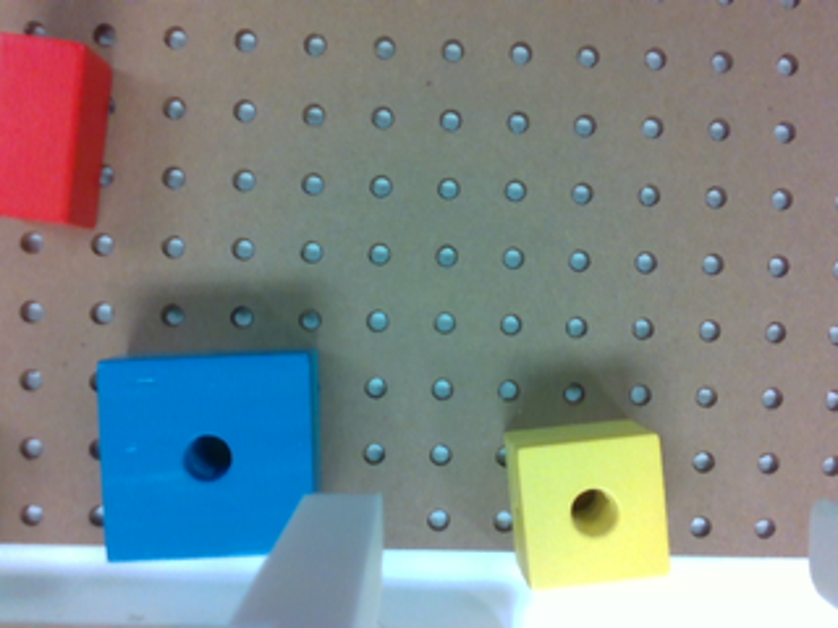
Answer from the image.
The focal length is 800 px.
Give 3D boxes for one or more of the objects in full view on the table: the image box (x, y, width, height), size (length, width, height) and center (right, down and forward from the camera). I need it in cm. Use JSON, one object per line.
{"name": "blue block", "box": [97, 351, 222, 209], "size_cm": [7.1, 6.7, 3.0], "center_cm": [-6.9, 4.6, 28.2]}
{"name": "yellow block", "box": [505, 421, 165, 168], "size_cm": [5.1, 5.0, 3.1], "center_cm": [5.7, 6.5, 28.7]}

